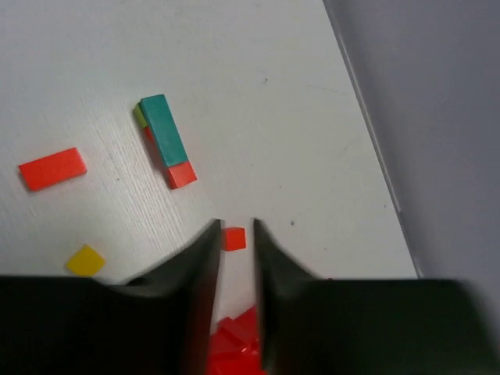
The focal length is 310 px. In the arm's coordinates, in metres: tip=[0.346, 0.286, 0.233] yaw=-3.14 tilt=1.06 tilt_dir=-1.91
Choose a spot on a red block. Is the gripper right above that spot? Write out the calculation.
Red block: at (44, 172)
Where the gripper would land: (143, 220)
Gap right in the picture: about -0.094 m
Gap up in the picture: about 0.043 m
Picture right, in the arm's axes = (cos(yaw), sin(yaw)) = (cos(-3.14), sin(-3.14)) = (-1.000, -0.002)
Picture up, in the arm's axes = (-sin(yaw), cos(yaw)) = (0.002, -1.000)
Move = gap right * picture right + gap up * picture up = -0.094 * (-1.000, -0.002) + 0.043 * (0.002, -1.000) = (0.094, -0.043) m
Target = tip + move = (0.346, 0.286) + (0.094, -0.043) = (0.440, 0.243) m
Length of the move = sqrt(0.094^2 + (-0.043)^2) = 0.103 m
Lined up (within 0.02 m)? 0.103 >= 0.02, so no
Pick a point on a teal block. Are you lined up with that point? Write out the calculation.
Teal block: at (155, 108)
Where the gripper would land: (143, 220)
Gap right in the picture: about -0.001 m
Gap up in the picture: about 0.114 m
Picture right, in the arm's axes = (cos(yaw), sin(yaw)) = (cos(-3.14), sin(-3.14)) = (-1.000, -0.002)
Picture up, in the arm's axes = (-sin(yaw), cos(yaw)) = (0.002, -1.000)
Move = gap right * picture right + gap up * picture up = -0.001 * (-1.000, -0.002) + 0.114 * (0.002, -1.000) = (0.001, -0.114) m
Target = tip + move = (0.346, 0.286) + (0.001, -0.114) = (0.347, 0.172) m
Length of the move = sqrt(0.001^2 + (-0.114)^2) = 0.114 m
Lined up (within 0.02 m)? 0.114 >= 0.02, so no
